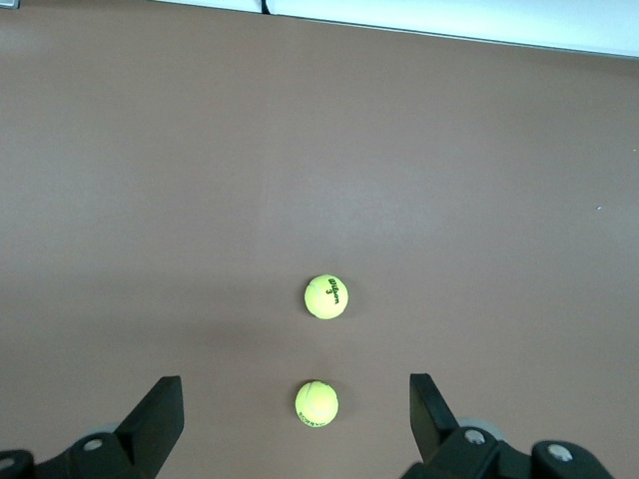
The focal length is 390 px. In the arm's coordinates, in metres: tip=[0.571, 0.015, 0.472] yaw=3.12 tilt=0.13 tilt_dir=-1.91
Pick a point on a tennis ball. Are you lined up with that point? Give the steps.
Tennis ball: pixel (326, 293)
Where the gripper would land: (301, 278)
Offset right in the image ≈ 0.038 m
Offset up in the image ≈ -0.019 m
Image right, in the arm's axes = (cos(yaw), sin(yaw)) = (cos(3.12), sin(3.12)) = (-1.000, 0.022)
Image up, in the arm's axes = (-sin(yaw), cos(yaw)) = (-0.022, -1.000)
Move = offset right × image right + offset up × image up = 0.038 × (-1.000, 0.022) + (-0.019) × (-0.022, -1.000) = (-0.038, 0.020) m
New position = tip + move = (0.571, 0.015) + (-0.038, 0.020) = (0.533, 0.035) m
Length of the move = √((-0.038)² + 0.020²) = 0.043 m
Lined up (within 0.02 m)? 0.043 ≥ 0.02, so no
